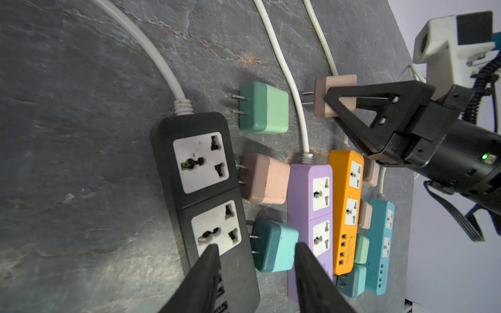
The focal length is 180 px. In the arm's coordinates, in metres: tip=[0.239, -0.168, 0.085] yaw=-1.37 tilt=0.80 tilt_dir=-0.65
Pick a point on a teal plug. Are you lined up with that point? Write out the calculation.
Teal plug: pixel (273, 246)
Going straight down, the gripper lands at: (214, 229)
Gap right in the picture ≈ 0.061 m
Gap up in the picture ≈ -0.031 m
Picture right, in the arm's axes = (cos(yaw), sin(yaw)) = (cos(-1.37), sin(-1.37)) = (0.199, -0.980)
Picture up, in the arm's axes = (-sin(yaw), cos(yaw)) = (0.980, 0.199)
Move = gap right × picture right + gap up × picture up = 0.061 × (0.199, -0.980) + (-0.031) × (0.980, 0.199) = (-0.018, -0.066) m
Target = tip + move = (0.239, -0.168) + (-0.018, -0.066) = (0.221, -0.234) m
Length of the move = √((-0.018)² + (-0.066)²) = 0.068 m
Lined up (within 0.02 m)? 0.068 ≥ 0.02, so no
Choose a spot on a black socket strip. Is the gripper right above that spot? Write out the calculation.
Black socket strip: pixel (200, 190)
Going straight down, the gripper lands at: (214, 229)
Gap right in the picture ≈ -0.012 m
Gap up in the picture ≈ 0.028 m
Picture right, in the arm's axes = (cos(yaw), sin(yaw)) = (cos(-1.37), sin(-1.37)) = (0.199, -0.980)
Picture up, in the arm's axes = (-sin(yaw), cos(yaw)) = (0.980, 0.199)
Move = gap right × picture right + gap up × picture up = -0.012 × (0.199, -0.980) + 0.028 × (0.980, 0.199) = (0.025, 0.017) m
Target = tip + move = (0.239, -0.168) + (0.025, 0.017) = (0.264, -0.151) m
Length of the move = √(0.025² + 0.017²) = 0.030 m
Lined up (within 0.02 m)? 0.030 ≥ 0.02, so no
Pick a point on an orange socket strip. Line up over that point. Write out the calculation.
Orange socket strip: pixel (347, 206)
Going straight down, the gripper lands at: (214, 229)
Gap right in the picture ≈ 0.194 m
Gap up in the picture ≈ -0.014 m (as if seen from straight overhead; perspective puts the point's pixel above the landing spot)
Picture right, in the arm's axes = (cos(yaw), sin(yaw)) = (cos(-1.37), sin(-1.37)) = (0.199, -0.980)
Picture up, in the arm's axes = (-sin(yaw), cos(yaw)) = (0.980, 0.199)
Move = gap right × picture right + gap up × picture up = 0.194 × (0.199, -0.980) + (-0.014) × (0.980, 0.199) = (0.025, -0.193) m
Target = tip + move = (0.239, -0.168) + (0.025, -0.193) = (0.264, -0.361) m
Length of the move = √(0.025² + (-0.193)²) = 0.195 m
Lined up before moving (within 0.02 m)? 0.195 ≥ 0.02, so no
